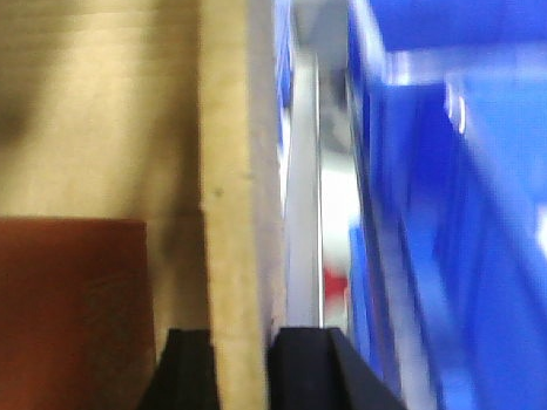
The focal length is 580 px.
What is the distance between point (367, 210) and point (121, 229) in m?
0.461

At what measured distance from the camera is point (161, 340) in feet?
0.851

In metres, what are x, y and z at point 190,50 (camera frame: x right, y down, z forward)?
(-0.038, -0.072, 0.270)

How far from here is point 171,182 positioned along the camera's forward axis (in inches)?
10.55

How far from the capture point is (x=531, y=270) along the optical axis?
34.1 centimetres

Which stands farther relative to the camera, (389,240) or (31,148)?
(389,240)

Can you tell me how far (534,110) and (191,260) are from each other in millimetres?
386

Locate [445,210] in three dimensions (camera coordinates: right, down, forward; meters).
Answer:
(0.161, 0.005, 0.555)

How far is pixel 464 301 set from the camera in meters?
0.480

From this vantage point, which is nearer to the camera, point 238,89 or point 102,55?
point 238,89

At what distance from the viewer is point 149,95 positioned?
268 millimetres

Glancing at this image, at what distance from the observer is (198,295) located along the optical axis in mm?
263

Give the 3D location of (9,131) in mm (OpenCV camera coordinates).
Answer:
(-122, -34, 267)

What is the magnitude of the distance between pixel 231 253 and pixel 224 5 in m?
0.033

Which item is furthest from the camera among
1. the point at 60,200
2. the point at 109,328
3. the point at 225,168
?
the point at 60,200

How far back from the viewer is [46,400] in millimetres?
170

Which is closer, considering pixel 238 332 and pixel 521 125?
pixel 238 332

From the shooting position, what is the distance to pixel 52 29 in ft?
0.882

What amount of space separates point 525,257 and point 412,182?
26.2 centimetres

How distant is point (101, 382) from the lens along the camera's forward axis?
0.692 ft

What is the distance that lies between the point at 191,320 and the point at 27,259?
114 millimetres

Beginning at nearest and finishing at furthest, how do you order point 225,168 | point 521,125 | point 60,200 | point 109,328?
point 225,168 → point 109,328 → point 60,200 → point 521,125

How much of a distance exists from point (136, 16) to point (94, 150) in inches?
2.58
